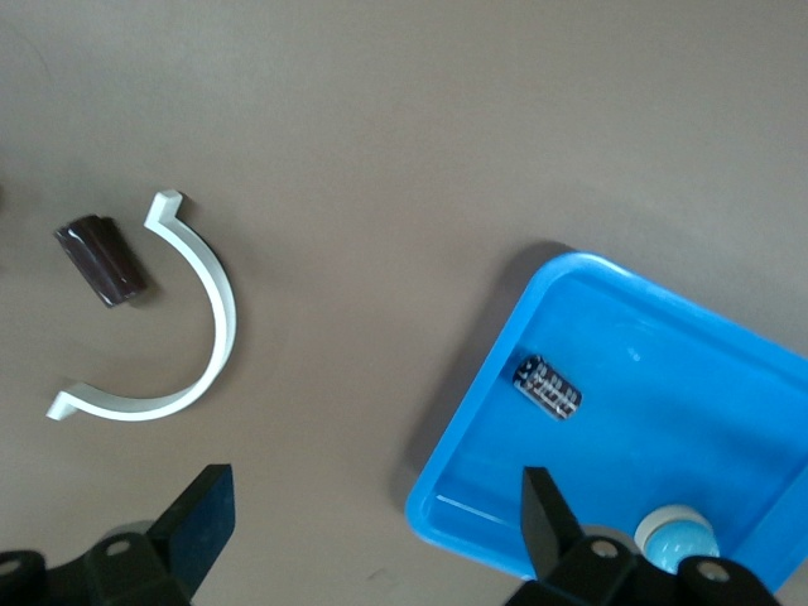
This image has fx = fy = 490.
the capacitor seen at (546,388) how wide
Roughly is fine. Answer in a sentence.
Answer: The real width of the capacitor seen at (546,388) is roughly 3 cm.
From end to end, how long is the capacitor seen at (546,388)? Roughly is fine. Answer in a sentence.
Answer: In real life, the capacitor seen at (546,388) is about 5 cm long.
